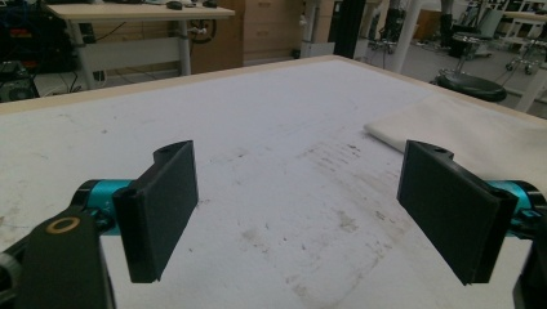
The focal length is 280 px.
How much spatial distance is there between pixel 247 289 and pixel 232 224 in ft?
0.167

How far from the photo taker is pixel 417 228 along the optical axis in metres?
0.216

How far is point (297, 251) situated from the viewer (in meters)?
0.189

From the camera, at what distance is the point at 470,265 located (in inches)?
2.82

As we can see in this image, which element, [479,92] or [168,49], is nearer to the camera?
[479,92]

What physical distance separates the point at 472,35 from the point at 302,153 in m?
3.549

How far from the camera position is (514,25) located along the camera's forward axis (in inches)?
128.57

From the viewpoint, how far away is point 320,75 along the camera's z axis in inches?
20.91

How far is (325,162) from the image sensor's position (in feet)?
0.925

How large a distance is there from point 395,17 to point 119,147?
2.449 meters

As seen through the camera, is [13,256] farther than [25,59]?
No

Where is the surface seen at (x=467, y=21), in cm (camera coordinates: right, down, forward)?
(221.3, -152.5, 316.8)

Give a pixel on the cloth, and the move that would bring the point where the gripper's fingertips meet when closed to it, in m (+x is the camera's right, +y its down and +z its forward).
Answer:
(465,126), offset (0.233, -0.043, 0.239)

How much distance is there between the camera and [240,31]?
7.580 ft

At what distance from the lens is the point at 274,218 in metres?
0.213

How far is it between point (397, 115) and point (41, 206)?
374mm

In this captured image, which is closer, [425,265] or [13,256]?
[13,256]

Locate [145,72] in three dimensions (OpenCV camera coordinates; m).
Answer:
(-0.929, -0.593, 2.016)
